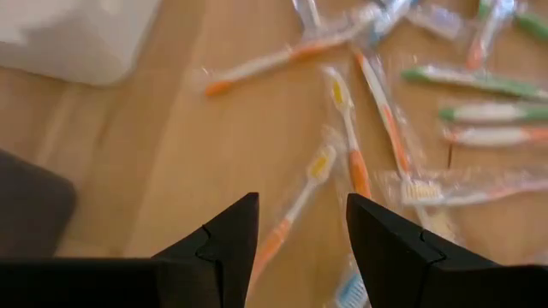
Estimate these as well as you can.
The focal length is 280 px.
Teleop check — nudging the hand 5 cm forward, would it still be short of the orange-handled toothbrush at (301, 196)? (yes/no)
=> Yes
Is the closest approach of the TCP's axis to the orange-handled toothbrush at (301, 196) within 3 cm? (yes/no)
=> No
